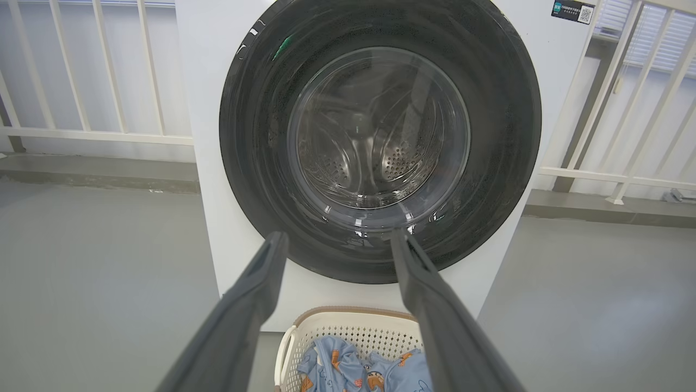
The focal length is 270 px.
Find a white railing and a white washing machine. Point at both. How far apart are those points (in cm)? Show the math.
White railing: pixel (85, 134), depth ≈ 117.1 cm
White washing machine: pixel (376, 104), depth ≈ 42.5 cm
Difference across the image ≈ 120.6 cm
Depth difference = 117.1 - 42.5 = 74.6 cm
Total distance = √(difference across the image² + depth difference²) = √(120.6² + 74.6²) = 141.8 cm
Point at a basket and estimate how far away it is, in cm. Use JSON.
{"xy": [383, 331], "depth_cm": 54.7}
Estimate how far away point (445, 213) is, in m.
0.458
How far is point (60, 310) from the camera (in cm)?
62.1
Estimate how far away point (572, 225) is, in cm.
120.0
